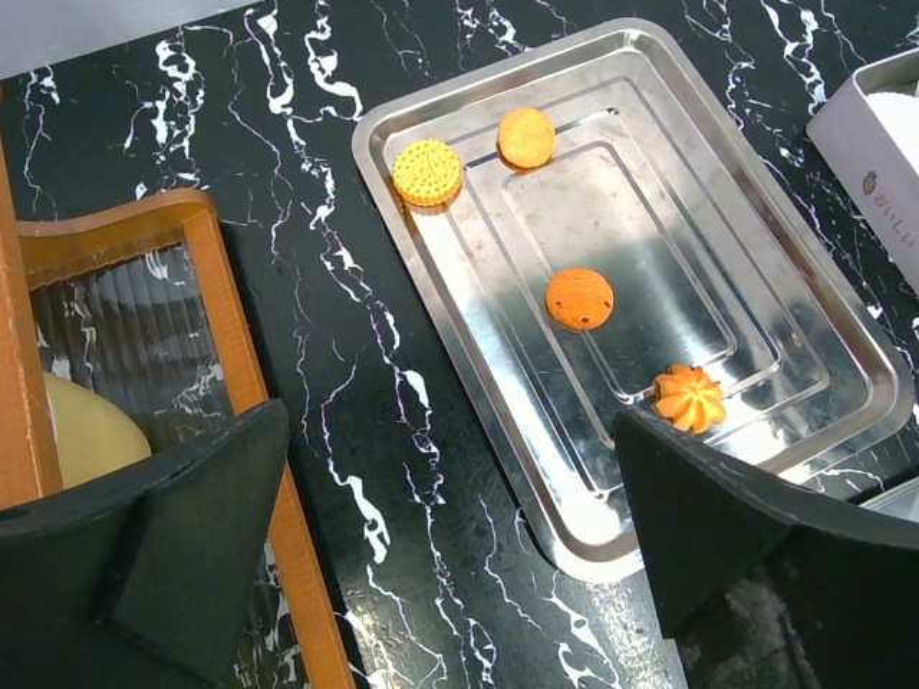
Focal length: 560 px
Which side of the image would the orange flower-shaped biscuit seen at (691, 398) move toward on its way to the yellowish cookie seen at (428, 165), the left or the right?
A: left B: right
A
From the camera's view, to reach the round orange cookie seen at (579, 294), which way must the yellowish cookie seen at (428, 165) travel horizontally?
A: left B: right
B
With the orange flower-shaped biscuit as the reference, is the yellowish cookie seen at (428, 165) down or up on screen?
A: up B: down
A
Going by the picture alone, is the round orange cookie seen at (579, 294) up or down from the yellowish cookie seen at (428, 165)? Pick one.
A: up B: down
B
